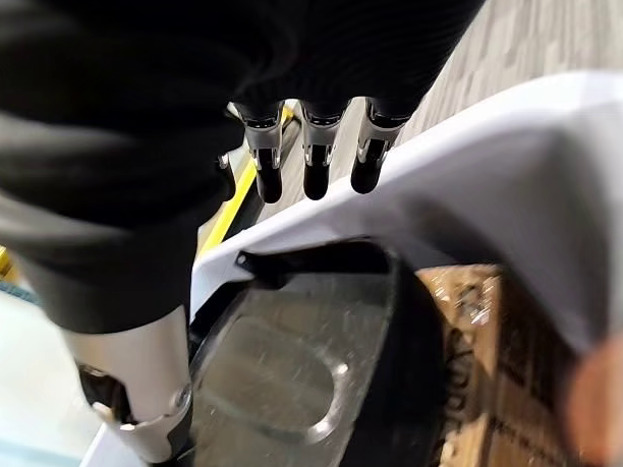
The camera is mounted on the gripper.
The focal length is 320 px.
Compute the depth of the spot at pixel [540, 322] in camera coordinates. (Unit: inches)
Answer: 6.5 in.
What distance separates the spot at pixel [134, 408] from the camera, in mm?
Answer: 80 mm.
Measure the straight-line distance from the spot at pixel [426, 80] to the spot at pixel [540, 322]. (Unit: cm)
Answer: 14.3 cm.
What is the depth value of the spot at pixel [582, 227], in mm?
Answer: 129 mm.
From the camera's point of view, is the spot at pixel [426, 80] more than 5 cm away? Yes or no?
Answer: Yes.
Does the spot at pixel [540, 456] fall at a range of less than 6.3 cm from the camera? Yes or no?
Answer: No.
